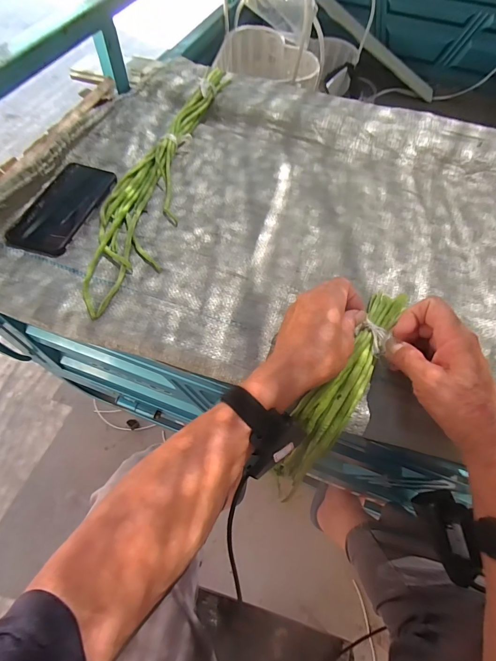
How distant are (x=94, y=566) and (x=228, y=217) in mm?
435

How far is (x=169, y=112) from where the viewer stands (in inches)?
25.28

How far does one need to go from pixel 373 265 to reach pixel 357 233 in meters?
0.056

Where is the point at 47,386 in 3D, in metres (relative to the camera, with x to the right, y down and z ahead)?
(-0.735, 0.204, 1.240)

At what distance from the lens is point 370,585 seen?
1.533 ft

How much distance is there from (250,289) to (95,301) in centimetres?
19.1

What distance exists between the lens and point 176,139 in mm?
565

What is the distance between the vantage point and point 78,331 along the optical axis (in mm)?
398

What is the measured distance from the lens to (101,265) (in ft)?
1.447

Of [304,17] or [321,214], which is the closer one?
[321,214]

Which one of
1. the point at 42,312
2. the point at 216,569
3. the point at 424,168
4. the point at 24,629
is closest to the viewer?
the point at 24,629

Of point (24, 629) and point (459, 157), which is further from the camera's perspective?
point (459, 157)

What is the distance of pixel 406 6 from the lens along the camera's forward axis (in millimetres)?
1190

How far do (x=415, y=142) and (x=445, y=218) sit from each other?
0.561 ft

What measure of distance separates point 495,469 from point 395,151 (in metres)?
0.539

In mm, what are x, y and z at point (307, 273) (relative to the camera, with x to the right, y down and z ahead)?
(80, -77, 452)

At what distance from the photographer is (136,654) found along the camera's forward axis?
29.5 cm

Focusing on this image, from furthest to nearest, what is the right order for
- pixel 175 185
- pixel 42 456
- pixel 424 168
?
pixel 42 456 > pixel 424 168 > pixel 175 185

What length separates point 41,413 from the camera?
1197 millimetres

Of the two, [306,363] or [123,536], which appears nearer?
[123,536]

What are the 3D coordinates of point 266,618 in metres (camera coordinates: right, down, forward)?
(0.033, 0.530, 0.622)

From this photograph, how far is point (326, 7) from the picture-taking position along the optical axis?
1116 millimetres

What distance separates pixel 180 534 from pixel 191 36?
1.021 meters
